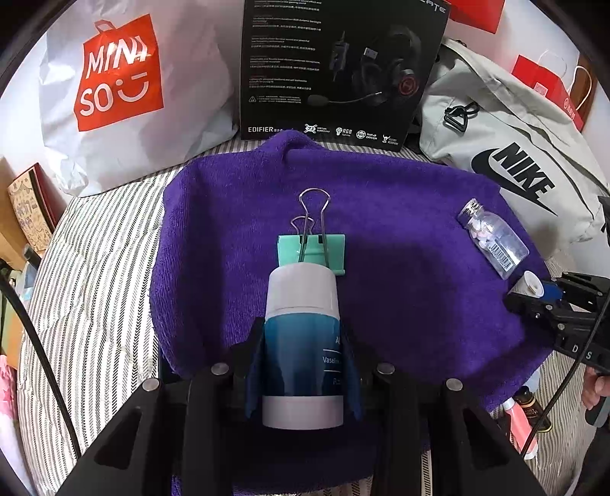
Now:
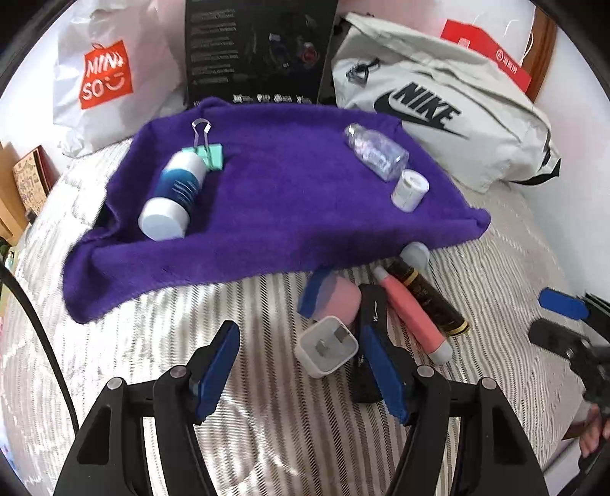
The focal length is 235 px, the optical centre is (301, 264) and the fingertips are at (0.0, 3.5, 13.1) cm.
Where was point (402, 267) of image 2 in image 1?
[526, 394]
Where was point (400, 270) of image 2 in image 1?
[523, 397]
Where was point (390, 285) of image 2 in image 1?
[514, 412]
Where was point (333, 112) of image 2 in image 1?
[443, 174]
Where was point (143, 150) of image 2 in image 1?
[195, 221]
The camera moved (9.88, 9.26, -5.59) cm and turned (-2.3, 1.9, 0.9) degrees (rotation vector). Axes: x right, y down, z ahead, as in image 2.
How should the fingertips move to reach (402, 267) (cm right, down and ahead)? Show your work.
Match in image 1: (526, 394)
Lens distortion: too large to triangulate
Depth ≈ 15.8 cm
Right of the camera ≈ 7.2 cm
Down from the camera ≈ 0.2 cm
From the fingertips = (right, down, depth) - fingertips = (7.2, 0.2, 15.8) - (0.0, 3.5, 13.1) = (7.2, -3.3, 2.7) cm
If I closed now, would that point be between the fingertips? no
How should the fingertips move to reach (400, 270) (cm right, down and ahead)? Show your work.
Match in image 1: (523, 397)
Lens distortion: too large to triangulate
Depth ≈ 15.9 cm
Right of the camera ≈ 7.1 cm
Down from the camera ≈ 0.4 cm
From the fingertips = (right, down, depth) - fingertips = (7.1, 0.4, 15.9) - (0.0, 3.5, 13.1) = (7.1, -3.1, 2.8) cm
If I closed now, would that point be between the fingertips? no
